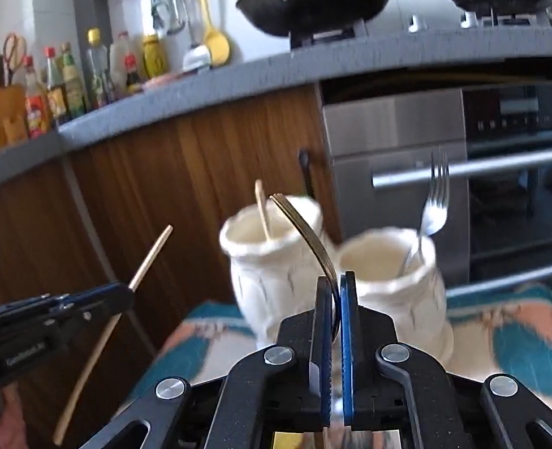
Prompt: I'd like to know which is nearer the camera: pixel [117, 448] or pixel [357, 152]. Answer in JSON.
Response: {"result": "pixel [117, 448]"}

Prompt: Between pixel [480, 326] and pixel [234, 39], which is nearer the lens? Answer in JSON.
Response: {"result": "pixel [480, 326]"}

Prompt: Depth to pixel [127, 205], please. (in cm) Answer in JSON.
Response: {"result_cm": 57.9}

Prompt: please estimate depth for pixel [92, 49]
(in cm) Answer in JSON.
Response: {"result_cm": 76.8}

